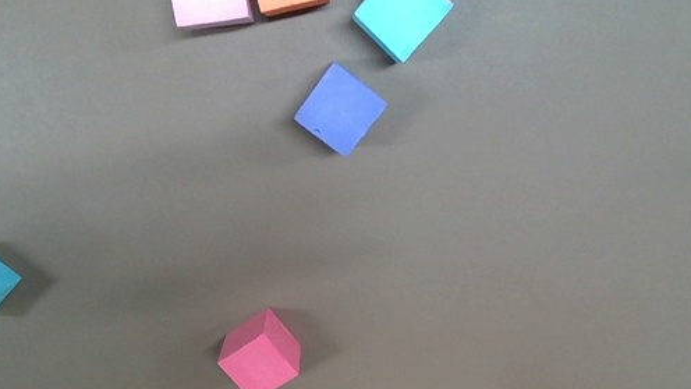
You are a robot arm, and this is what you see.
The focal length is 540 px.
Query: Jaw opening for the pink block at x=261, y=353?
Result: 75 millimeters
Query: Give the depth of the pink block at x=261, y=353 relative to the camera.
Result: 543 millimeters
